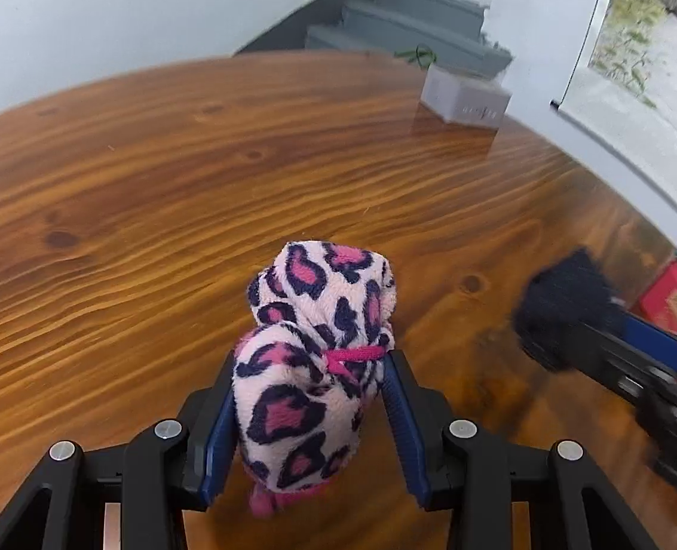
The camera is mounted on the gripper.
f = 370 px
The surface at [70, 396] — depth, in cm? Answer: 13 centimetres.
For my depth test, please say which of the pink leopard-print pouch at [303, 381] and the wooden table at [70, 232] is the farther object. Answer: The wooden table.
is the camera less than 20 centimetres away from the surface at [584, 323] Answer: Yes.
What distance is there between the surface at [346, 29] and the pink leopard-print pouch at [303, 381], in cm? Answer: 208 centimetres.
